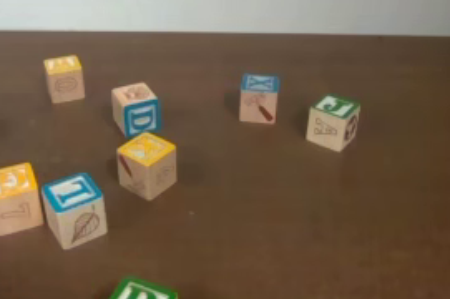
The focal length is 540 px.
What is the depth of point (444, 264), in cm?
32.3
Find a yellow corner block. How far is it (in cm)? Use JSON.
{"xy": [7, 181], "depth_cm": 34.2}
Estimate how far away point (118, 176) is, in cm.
39.5
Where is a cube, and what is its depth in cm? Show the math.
Pixel: (73, 201)
Endpoints: (63, 178), (87, 242)
Apparent size = sqrt((87 - 63)^2 + (242 - 178)^2) = 68 px
Actual size: about 4.2 cm
Distance from the camera = focal length * actual size / apparent size = 540 * 4.2 / 68 = 33.4 cm
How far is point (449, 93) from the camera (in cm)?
50.5
